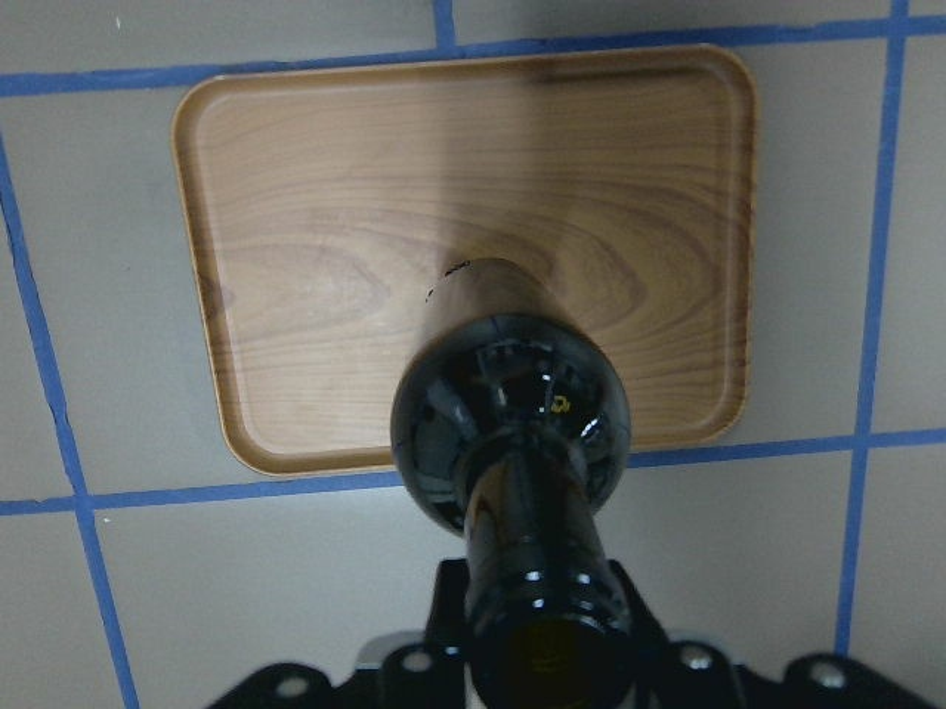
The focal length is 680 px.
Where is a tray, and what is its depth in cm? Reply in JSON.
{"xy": [596, 169], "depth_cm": 37.6}
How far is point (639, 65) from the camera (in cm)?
36.3
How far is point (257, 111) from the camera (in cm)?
35.9
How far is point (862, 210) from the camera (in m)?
0.391
